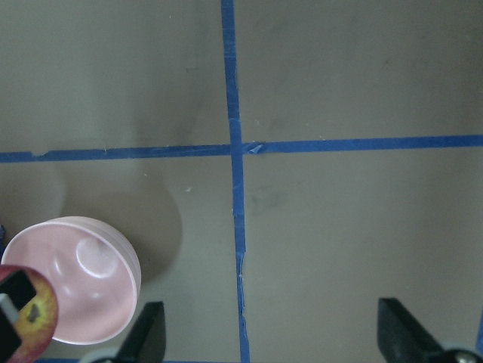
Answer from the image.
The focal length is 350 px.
Q1. Please say distance from gripper finger tip until the small pink bowl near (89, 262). (in cm) Return JSON.
A1. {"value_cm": 24.3}

Q2. What's the camera's distance to the apple? (in cm) Return JSON.
A2. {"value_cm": 24.1}

Q3. gripper has to go right for the apple? Return JSON.
A3. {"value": false}

Q4. How much should the hand move up or down, in its own frame, to line up with the apple? (in cm) Return JSON. Use signs: + is down.
A4. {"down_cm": 4.9}

